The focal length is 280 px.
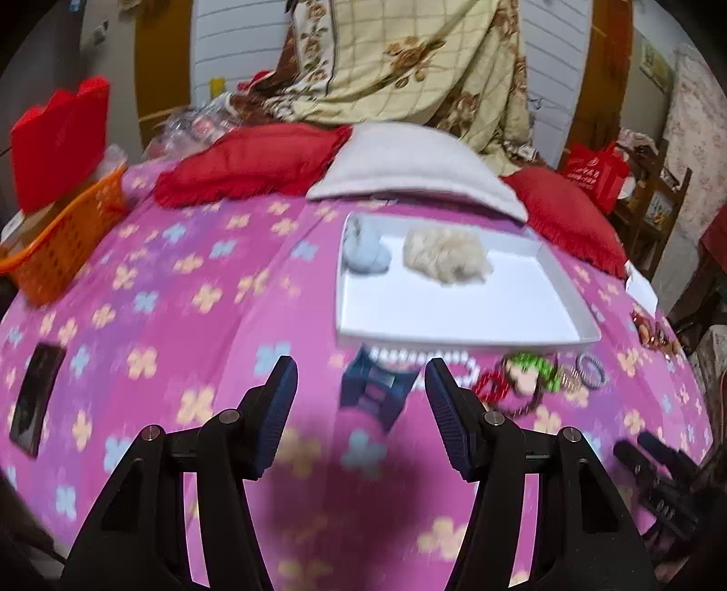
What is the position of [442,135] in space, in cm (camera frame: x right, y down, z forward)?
(18.2, -35.5, 52.1)

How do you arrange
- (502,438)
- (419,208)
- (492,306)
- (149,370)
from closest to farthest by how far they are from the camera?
(502,438), (149,370), (492,306), (419,208)

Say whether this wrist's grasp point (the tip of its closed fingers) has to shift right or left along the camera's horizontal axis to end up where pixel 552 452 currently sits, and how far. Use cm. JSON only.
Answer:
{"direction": "right", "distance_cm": 5.9}

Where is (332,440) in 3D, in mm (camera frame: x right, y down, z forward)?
(-21, 112, 200)

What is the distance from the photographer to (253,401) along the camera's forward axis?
8.4 centimetres

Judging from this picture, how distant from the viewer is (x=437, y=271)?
1.083ft

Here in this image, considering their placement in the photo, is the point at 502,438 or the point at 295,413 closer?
the point at 502,438

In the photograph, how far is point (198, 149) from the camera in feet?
2.199

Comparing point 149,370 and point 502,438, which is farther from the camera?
point 149,370

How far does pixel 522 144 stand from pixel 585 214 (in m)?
0.657

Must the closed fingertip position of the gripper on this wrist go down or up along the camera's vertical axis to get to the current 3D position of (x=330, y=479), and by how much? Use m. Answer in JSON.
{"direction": "down", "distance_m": 0.101}

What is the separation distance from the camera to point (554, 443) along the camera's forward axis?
0.207ft

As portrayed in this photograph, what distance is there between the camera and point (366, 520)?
156 mm

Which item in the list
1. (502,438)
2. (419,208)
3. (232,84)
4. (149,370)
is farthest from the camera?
(232,84)

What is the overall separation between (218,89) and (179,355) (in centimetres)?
112.6

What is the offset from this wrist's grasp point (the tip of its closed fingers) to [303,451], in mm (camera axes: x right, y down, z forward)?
(-43, 84, 60)

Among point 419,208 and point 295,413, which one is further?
point 419,208

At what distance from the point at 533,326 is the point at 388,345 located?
7.89 inches

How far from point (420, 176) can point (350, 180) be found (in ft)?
0.407

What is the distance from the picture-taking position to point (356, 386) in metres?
0.194

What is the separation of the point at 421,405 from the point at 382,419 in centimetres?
3.9

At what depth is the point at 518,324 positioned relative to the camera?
0.999 feet

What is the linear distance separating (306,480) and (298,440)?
3.4cm

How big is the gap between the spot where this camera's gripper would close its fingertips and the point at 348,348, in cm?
13.2

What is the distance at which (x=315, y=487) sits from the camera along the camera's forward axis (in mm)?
171

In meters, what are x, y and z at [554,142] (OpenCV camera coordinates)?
(0.954, -0.764, 0.968)

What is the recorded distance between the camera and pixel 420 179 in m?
0.452
